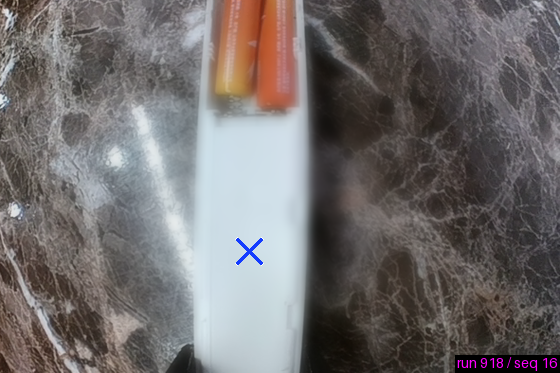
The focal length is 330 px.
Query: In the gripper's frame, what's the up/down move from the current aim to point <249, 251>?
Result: Up: 0.040 metres.
